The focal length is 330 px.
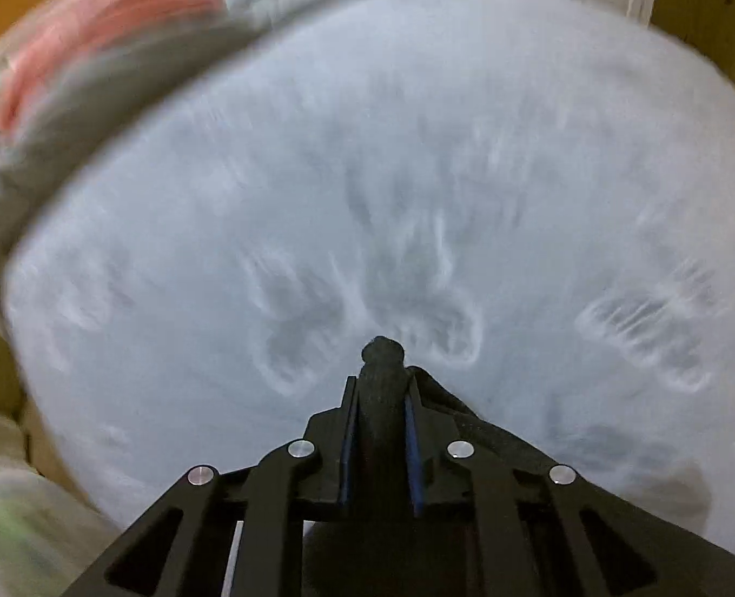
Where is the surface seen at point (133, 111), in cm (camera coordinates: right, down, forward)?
(-39.8, -31.3, 39.2)

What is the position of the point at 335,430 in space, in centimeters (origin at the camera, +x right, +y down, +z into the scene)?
(-1.0, 3.8, 9.2)

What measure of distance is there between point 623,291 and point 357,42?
43.8cm

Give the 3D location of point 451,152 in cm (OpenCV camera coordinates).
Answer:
(5.9, -10.4, 21.6)

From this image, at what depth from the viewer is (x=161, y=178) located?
0.257 m

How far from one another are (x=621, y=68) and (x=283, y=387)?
1.911ft

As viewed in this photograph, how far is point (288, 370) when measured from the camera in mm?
157

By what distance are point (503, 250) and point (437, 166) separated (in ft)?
0.256

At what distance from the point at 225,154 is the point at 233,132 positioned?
0.122ft

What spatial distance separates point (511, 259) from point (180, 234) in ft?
0.723

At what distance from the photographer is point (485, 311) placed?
0.158m

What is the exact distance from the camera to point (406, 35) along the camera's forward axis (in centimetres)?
35.9

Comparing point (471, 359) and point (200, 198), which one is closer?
point (471, 359)

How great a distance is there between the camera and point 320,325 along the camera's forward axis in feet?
0.545

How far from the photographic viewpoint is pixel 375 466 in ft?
0.308

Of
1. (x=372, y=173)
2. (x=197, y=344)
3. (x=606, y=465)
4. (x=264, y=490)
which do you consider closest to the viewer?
(x=264, y=490)

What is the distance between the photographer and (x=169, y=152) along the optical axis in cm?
28.0

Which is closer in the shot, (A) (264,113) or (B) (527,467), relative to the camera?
(B) (527,467)

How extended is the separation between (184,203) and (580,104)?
37.6cm

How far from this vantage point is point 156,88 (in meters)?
0.397

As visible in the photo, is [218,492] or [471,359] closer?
[218,492]

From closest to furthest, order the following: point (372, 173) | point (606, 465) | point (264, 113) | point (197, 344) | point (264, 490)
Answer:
point (264, 490), point (606, 465), point (197, 344), point (372, 173), point (264, 113)

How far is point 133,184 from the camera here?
264 millimetres
